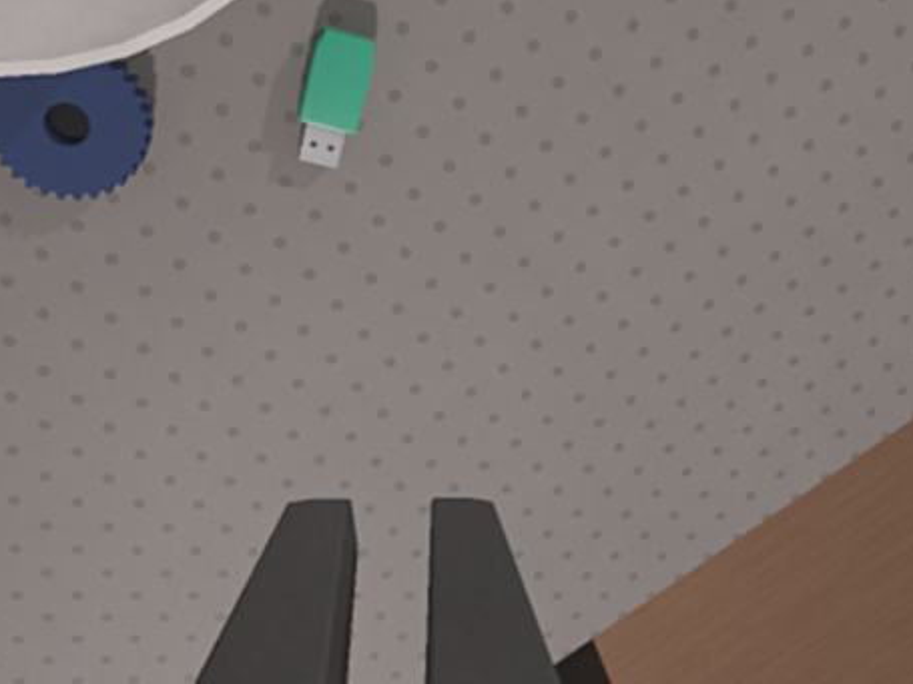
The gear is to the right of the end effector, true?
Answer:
No.
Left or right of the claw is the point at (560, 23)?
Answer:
Right.
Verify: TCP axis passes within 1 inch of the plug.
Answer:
No.
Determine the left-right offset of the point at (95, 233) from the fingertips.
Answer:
4.1 inches left.
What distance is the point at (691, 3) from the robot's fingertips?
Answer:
9.3 inches.
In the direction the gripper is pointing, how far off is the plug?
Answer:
7.4 inches.
